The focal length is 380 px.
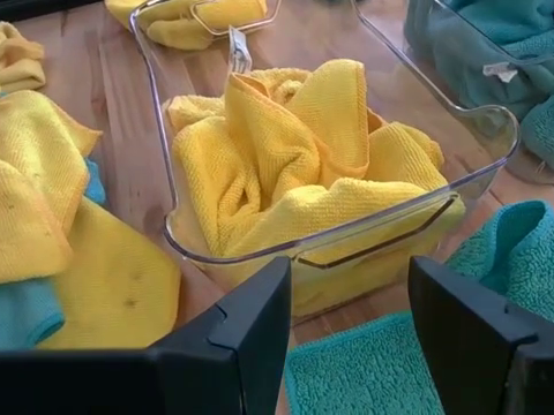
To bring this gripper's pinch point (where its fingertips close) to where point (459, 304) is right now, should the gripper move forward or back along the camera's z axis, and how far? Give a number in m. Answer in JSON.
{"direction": "back", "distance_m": 0.035}

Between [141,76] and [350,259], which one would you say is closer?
[350,259]

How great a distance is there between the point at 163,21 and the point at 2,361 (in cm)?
45.7

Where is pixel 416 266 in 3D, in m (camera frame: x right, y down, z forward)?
(0.037, 0.016, 0.097)

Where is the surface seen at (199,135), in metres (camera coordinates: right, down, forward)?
(-0.047, -0.045, 0.242)

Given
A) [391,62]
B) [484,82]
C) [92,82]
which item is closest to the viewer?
[484,82]

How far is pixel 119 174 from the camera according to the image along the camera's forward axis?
1.146 ft

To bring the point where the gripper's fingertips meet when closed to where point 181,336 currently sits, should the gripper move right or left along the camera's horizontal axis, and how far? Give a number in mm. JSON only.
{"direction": "left", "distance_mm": 38}

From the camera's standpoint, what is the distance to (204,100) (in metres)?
0.320

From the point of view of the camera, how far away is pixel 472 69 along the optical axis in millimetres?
291

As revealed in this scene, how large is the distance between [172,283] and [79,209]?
9.1 cm

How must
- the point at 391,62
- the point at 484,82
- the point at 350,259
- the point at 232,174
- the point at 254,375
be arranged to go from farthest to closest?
the point at 391,62
the point at 484,82
the point at 232,174
the point at 350,259
the point at 254,375

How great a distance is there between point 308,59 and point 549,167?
0.267m

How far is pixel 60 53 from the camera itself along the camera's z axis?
1.647 feet

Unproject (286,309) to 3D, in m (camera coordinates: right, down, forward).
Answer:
(0.003, 0.025, 0.093)

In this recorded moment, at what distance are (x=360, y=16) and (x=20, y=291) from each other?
0.445m

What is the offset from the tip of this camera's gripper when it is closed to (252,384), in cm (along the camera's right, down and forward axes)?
(-2.7, 1.2, -4.1)

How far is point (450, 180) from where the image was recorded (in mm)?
289

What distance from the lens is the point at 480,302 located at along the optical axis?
7.2 centimetres

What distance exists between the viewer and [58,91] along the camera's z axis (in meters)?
0.447

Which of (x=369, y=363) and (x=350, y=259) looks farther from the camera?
(x=369, y=363)

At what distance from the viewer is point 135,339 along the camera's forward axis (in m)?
0.246

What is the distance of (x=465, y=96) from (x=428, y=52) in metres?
0.069

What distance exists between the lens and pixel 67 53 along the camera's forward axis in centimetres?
50.0

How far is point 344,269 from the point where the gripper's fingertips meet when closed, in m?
0.086

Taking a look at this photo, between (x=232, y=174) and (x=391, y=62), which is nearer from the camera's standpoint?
(x=232, y=174)

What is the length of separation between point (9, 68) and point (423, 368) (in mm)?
498
